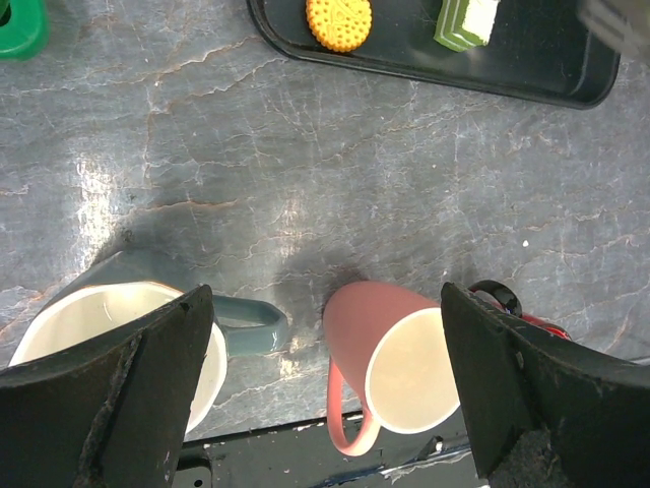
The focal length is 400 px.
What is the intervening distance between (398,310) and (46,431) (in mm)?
198

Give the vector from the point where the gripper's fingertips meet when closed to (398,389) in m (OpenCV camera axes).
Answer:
(0.047, 0.077, 0.117)

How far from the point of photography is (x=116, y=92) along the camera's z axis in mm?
244

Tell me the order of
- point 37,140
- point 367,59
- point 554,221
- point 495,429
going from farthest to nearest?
point 554,221 > point 367,59 > point 37,140 > point 495,429

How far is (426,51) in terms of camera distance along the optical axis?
12.45 inches

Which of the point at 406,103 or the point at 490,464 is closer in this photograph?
the point at 490,464

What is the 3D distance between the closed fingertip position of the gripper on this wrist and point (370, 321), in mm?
107

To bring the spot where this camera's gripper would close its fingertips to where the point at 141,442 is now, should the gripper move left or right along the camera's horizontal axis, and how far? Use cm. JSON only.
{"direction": "left", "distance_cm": 4.3}

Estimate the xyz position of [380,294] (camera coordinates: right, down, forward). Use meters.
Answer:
(0.034, 0.034, 0.274)

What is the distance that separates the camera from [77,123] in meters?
0.240

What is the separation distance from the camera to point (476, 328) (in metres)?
0.112

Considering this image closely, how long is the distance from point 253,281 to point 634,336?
485 mm

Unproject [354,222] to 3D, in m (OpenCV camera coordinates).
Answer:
(0.019, -0.018, 0.321)

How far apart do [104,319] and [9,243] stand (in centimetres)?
7.1

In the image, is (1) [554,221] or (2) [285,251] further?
(1) [554,221]

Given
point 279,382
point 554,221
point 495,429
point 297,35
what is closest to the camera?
point 495,429

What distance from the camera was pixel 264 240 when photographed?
0.296 metres

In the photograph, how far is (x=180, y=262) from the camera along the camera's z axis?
0.275 metres

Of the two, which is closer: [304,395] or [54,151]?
[54,151]

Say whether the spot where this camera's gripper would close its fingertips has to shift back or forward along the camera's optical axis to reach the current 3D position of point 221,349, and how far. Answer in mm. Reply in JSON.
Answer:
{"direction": "forward", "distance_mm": 33}

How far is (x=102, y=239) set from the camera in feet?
0.839

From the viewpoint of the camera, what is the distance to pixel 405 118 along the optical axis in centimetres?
32.1

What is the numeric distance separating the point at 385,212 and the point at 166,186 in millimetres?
169

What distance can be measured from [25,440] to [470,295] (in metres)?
0.116

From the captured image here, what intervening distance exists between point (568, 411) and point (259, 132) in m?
0.255

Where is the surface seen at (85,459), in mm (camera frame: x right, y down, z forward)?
(-46, 40, 74)

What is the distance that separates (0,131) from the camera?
0.227 meters
